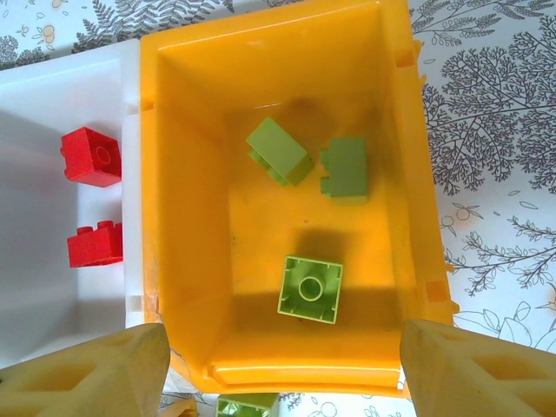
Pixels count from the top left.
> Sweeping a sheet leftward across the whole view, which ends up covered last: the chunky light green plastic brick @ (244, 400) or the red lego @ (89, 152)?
the red lego
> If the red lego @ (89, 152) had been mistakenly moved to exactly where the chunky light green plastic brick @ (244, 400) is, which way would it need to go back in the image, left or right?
left
